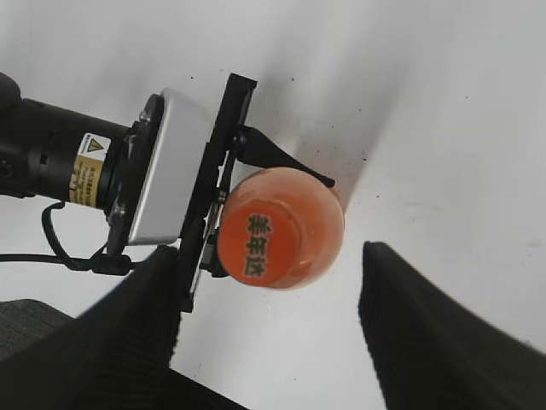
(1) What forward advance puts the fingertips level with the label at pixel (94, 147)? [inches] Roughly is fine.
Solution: 5 in
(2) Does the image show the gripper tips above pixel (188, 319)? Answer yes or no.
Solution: yes
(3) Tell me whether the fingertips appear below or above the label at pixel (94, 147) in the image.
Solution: below
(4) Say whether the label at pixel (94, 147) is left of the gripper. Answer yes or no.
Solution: yes
